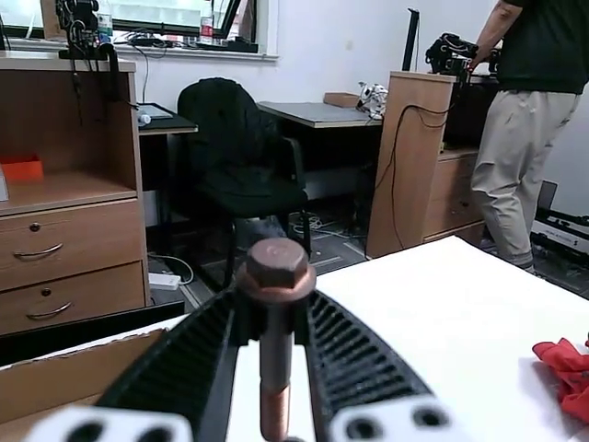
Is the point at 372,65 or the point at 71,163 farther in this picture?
the point at 372,65

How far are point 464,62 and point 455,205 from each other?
26.08 inches

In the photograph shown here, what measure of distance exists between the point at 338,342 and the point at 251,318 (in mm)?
30

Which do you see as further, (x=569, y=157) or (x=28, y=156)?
(x=569, y=157)

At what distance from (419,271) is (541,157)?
1345 mm

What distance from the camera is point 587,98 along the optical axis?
2.138 metres

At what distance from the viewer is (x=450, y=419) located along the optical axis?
75 mm

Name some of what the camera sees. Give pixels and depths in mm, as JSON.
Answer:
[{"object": "copper bolt", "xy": [276, 275], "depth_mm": 113}, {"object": "cloth", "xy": [563, 364], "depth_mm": 391}]

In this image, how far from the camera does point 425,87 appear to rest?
173.2 cm

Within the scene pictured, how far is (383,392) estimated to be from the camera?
84 mm

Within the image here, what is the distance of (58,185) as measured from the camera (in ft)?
3.614

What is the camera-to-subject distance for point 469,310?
526 millimetres

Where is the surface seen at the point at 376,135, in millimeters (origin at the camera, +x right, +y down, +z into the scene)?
(467, -487, 2370)

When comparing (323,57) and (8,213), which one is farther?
(323,57)

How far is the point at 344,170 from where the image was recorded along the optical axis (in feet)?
8.803

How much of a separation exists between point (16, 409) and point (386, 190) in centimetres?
184.3

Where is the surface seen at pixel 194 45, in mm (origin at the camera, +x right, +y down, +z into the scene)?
(-465, -814, 1934)

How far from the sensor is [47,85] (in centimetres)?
112.9
